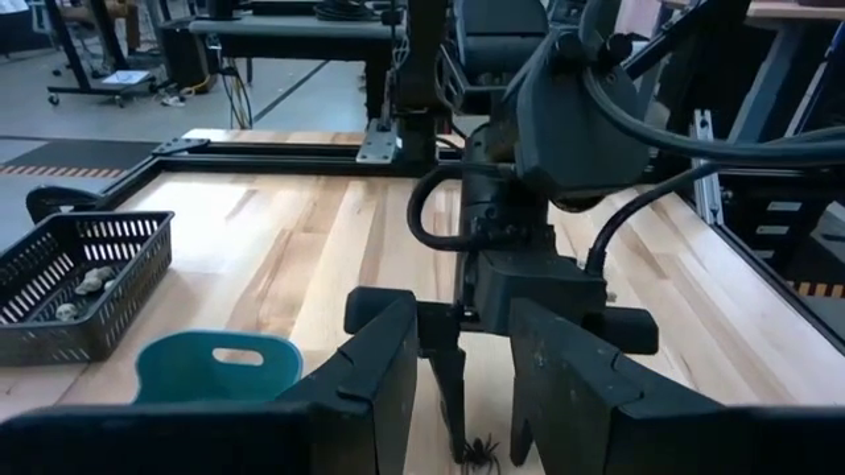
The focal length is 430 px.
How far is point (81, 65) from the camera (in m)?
3.46
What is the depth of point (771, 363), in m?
0.33
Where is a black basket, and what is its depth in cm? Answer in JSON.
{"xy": [81, 242], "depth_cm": 40.6}
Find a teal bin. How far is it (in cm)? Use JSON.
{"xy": [182, 375], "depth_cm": 27.4}
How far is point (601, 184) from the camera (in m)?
0.18
